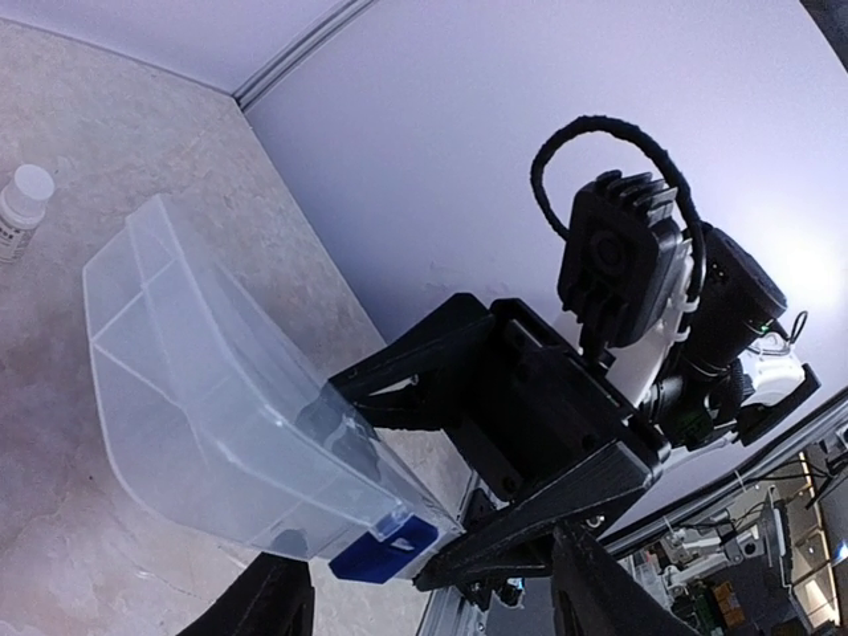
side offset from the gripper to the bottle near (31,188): Left 22.4 cm.
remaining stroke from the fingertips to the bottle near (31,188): 14.3 cm.
